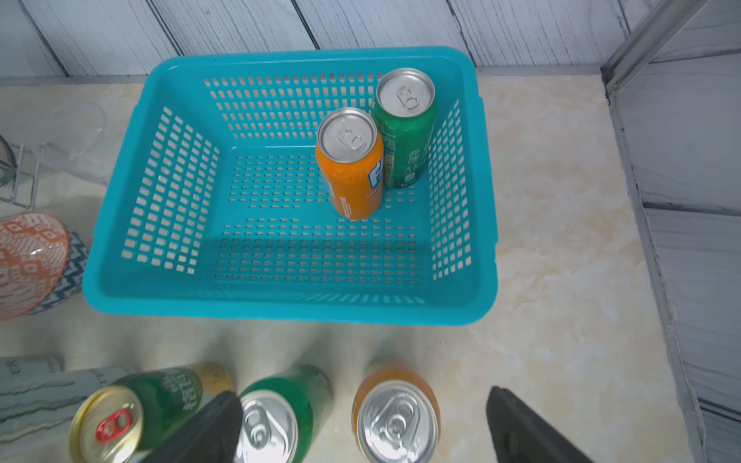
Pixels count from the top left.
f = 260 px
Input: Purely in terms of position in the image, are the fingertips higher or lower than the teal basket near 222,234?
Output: lower
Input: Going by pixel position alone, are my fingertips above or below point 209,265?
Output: below
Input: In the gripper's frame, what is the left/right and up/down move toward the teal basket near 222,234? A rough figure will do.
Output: 7 in to the left, 2 in down
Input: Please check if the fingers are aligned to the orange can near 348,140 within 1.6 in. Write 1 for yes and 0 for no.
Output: 0
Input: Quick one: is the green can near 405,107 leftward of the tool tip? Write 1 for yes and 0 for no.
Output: 0
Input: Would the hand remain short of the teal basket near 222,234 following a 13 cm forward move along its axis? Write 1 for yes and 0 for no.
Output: 1
